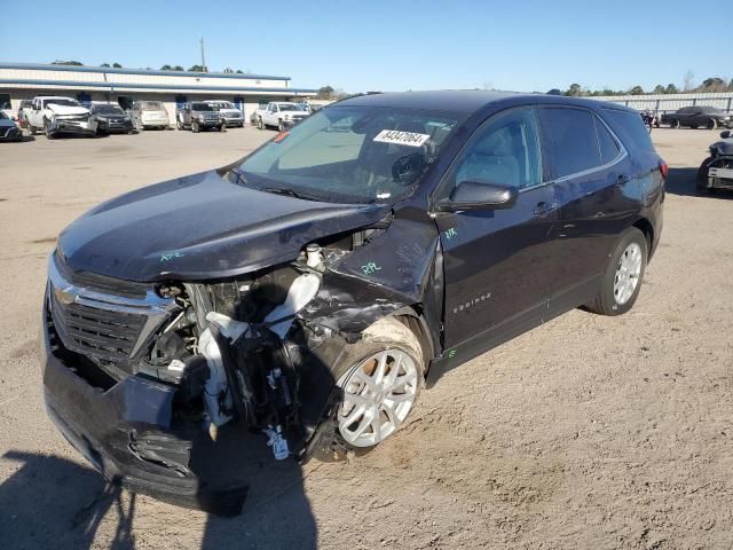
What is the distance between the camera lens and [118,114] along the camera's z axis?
28922mm

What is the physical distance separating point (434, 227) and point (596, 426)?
1.54m

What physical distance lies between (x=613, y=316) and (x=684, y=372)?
1009mm

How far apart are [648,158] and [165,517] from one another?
4561mm

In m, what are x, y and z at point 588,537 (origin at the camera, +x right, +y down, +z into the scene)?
(0.98, 1.16, 2.43)

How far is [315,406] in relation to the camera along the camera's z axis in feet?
8.32

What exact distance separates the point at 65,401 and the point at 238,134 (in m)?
31.4

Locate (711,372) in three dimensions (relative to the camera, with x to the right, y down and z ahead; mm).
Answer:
(2405, 682, 3842)

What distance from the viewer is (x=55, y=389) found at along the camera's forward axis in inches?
103

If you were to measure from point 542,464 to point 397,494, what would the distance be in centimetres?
81

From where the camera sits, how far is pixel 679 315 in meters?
4.83

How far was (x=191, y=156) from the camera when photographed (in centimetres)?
1908

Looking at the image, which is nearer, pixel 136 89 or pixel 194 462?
pixel 194 462

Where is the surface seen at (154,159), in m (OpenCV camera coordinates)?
(-6.85, -3.71, 17.78)

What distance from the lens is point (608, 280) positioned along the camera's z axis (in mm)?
4438

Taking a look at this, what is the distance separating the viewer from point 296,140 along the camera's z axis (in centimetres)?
409

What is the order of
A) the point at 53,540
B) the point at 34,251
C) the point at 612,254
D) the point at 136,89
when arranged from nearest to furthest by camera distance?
1. the point at 53,540
2. the point at 612,254
3. the point at 34,251
4. the point at 136,89

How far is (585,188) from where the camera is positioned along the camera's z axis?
389 centimetres

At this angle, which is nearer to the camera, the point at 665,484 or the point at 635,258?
the point at 665,484

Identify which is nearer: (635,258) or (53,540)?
(53,540)

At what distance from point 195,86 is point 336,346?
5121cm

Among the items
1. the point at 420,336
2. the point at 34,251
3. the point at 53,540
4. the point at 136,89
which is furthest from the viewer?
the point at 136,89

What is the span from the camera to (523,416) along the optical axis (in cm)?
334
